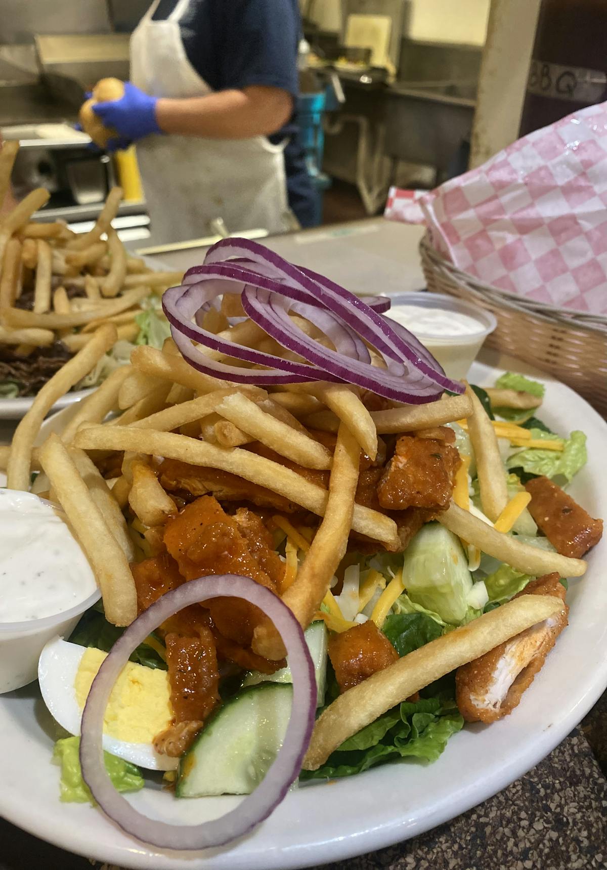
the buffalo chicken piece at x=510, y=663 tip-to-tip length: 0.05m
the hard boiled egg slice at x=123, y=705 major axis length: 0.05m
the french fry at x=235, y=466 major axis length: 0.10m
distant one of the ranch dressing cup at x=444, y=327, the cucumber slice at x=236, y=743: the ranch dressing cup
